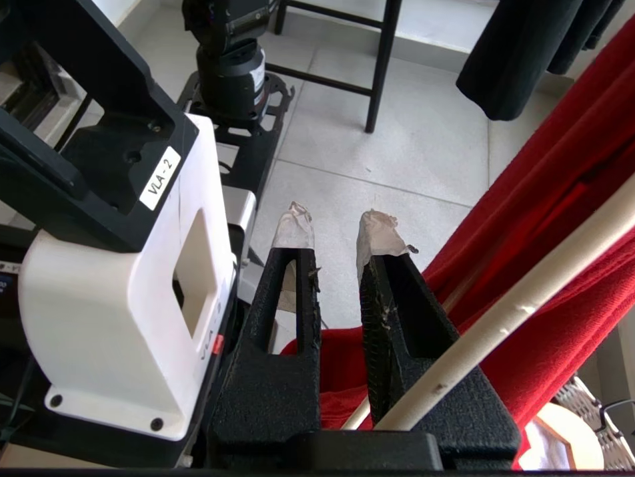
What's the depth to the spot at <38, 98>? Answer in a sentence.
Answer: I'd estimate 1.23 m.
Camera-to-spot at <318, 136> range? Tell me briefly.
Answer: 1.32 m, roughly.
Does the spot at <16, 354> or the spot at <470, 142> sit farther from the camera? Answer in a sentence.
Answer: That's the spot at <470, 142>.
For this photo, is the spot at <425, 174> or the spot at <105, 148> closer to the camera? Answer in a sentence.
Answer: The nearer one is the spot at <105, 148>.
Can you estimate how far the spot at <425, 174> is from the spot at <318, 136>? Tell me briefly.
Answer: Looks like 0.34 m.
what depth is the spot at <508, 133> at
Tell me briefly.
Answer: Around 1.41 m.
dist the spot at <105, 148> to the spot at <38, 98>? Answer in a sentence.
Answer: That's roughly 1.28 m.
So how far is the spot at <470, 142> from the spot at <16, 354>? Answer in a sentence.
Answer: They're about 1.31 m apart.
